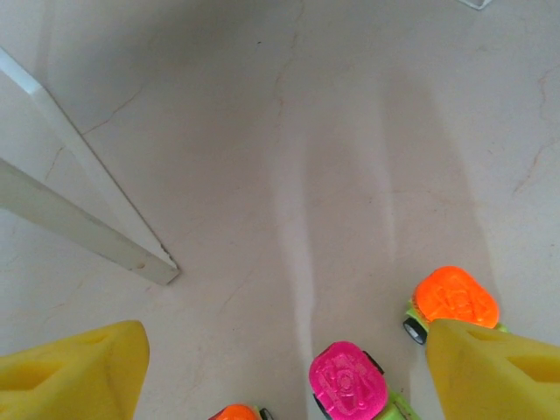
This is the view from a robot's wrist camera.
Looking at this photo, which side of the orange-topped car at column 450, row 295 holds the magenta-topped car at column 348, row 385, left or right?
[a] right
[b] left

[b]

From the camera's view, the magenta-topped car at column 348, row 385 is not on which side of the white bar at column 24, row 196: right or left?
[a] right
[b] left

[b]

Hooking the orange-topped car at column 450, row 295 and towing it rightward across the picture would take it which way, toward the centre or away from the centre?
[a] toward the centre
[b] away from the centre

[b]

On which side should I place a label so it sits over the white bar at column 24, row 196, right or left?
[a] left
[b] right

[a]

